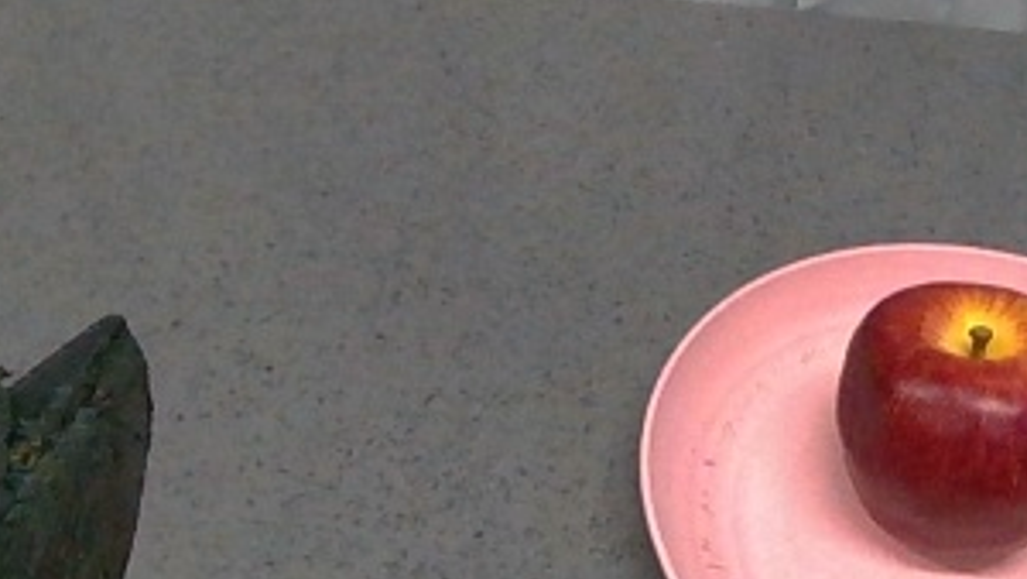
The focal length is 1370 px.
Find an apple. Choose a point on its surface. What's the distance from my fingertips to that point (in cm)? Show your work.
Where the fingertips would meet: pixel (715, 361), depth ~ 10.2 cm
Apple: pixel (963, 385), depth ~ 39.4 cm
Forward = object depth - fingertip depth = 39.4 - 10.2 = 29.2 cm
Right of the fingertips ~ 10.1 cm
Down from the fingertips ~ 6.0 cm
Straight-line distance = sqrt(forward**2 + right**2 + down**2) = sqrt(29.2**2 + 10.1**2 + 6.0**2) = 31.5 cm
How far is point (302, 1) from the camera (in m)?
0.732
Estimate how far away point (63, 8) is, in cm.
71.3
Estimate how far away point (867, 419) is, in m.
0.408
